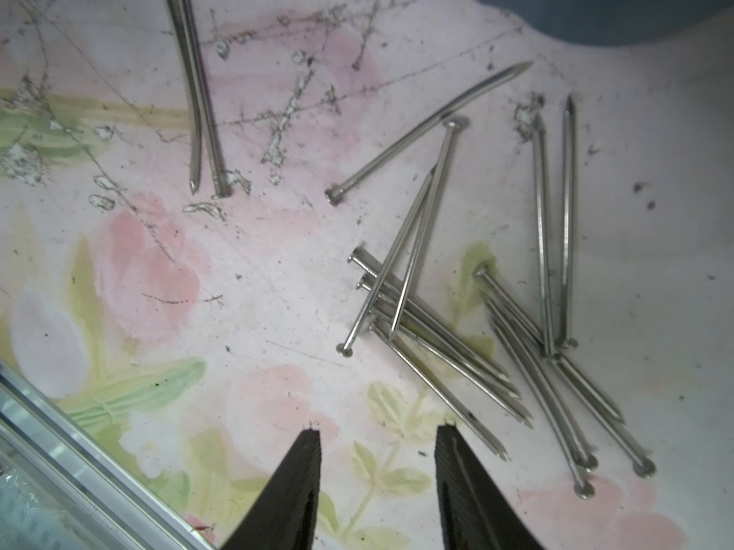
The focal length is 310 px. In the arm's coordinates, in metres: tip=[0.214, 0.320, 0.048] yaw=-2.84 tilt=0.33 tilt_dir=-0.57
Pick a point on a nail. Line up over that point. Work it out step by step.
Nail: at (334, 193)
Spot straight below the gripper: (395, 378)
Error right in the image: about -0.023 m
Error up in the image: about 0.071 m
Image right, in the arm's axes = (cos(yaw), sin(yaw)) = (cos(-2.84), sin(-2.84)) = (-0.955, -0.297)
Image up, in the arm's axes = (-sin(yaw), cos(yaw)) = (0.297, -0.955)
Move = error right * image right + error up * image up = -0.023 * (-0.955, -0.297) + 0.071 * (0.297, -0.955) = (0.043, -0.061) m
Goal = tip + move = (0.214, 0.320) + (0.043, -0.061) = (0.257, 0.259) m
Distance to move = sqrt(0.043^2 + (-0.061)^2) = 0.075 m
Lined up already (within 0.02 m)? 0.075 >= 0.02, so no
